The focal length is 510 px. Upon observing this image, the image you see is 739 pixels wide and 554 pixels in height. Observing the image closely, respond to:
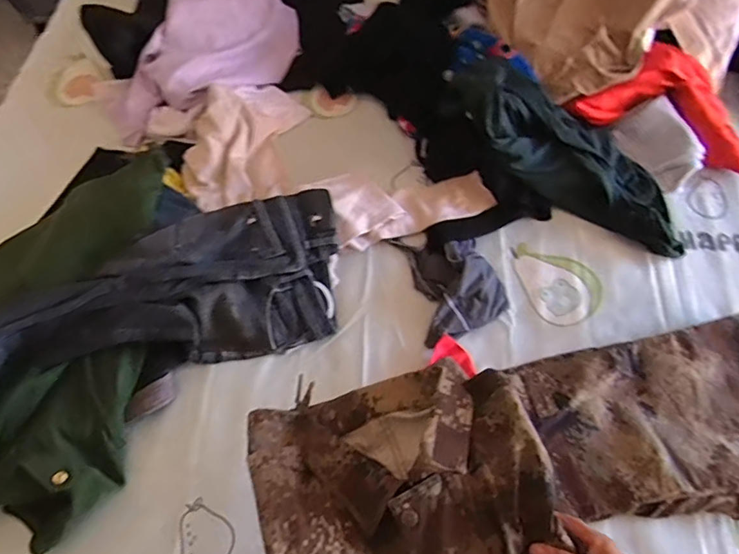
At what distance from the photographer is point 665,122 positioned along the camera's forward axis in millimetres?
1004

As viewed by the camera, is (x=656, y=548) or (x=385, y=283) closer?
(x=656, y=548)

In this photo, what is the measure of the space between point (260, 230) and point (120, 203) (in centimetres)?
25.8

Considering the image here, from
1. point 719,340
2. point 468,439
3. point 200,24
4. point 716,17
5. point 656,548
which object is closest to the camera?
point 468,439

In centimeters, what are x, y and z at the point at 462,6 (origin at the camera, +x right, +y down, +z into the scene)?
(21.1, -61.5, 114.6)

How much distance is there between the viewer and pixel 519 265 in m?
0.987

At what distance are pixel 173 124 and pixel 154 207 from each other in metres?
0.289

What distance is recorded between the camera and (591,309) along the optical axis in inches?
36.54

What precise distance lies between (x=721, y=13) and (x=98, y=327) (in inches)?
51.94

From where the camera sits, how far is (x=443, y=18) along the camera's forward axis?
1152 mm

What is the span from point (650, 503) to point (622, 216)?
51.6cm

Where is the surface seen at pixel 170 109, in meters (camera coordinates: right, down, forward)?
(-0.454, -0.381, 1.161)

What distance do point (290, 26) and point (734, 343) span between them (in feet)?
3.868

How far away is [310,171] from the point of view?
1.160m

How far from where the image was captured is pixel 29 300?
83.6cm

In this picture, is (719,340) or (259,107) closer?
(719,340)

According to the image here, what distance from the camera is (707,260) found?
3.153 ft

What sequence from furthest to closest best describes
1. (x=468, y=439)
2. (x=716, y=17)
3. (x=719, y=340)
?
(x=716, y=17), (x=719, y=340), (x=468, y=439)

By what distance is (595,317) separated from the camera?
0.920 m

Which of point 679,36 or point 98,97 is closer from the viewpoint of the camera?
point 679,36

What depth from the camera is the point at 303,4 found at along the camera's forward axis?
1.359 metres

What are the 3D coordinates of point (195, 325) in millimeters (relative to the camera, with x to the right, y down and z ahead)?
(-298, 84, 871)

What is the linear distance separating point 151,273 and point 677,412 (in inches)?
35.44
